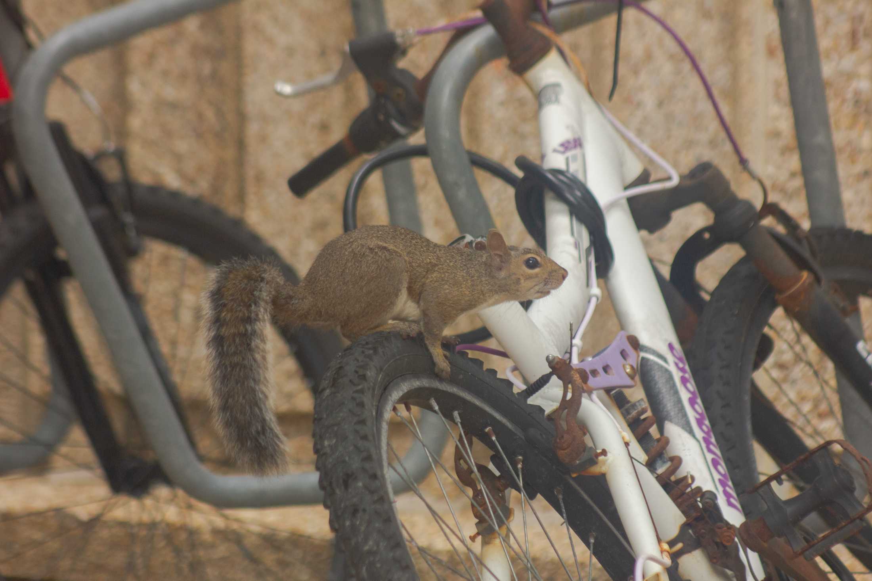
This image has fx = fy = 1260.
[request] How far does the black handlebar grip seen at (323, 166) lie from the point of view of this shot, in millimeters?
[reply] About 1070 millimeters.
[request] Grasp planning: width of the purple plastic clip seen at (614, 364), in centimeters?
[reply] Just about 4.6 centimeters.
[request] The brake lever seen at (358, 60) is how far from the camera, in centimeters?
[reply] Roughly 103.9 centimeters from the viewpoint.
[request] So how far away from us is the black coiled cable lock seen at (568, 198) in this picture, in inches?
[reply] The black coiled cable lock seen at (568, 198) sits about 36.8 inches away.
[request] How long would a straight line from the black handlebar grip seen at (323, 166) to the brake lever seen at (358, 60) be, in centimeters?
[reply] It's about 9.6 centimeters.
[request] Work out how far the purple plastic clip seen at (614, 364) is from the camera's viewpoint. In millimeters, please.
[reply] Around 883 millimeters.
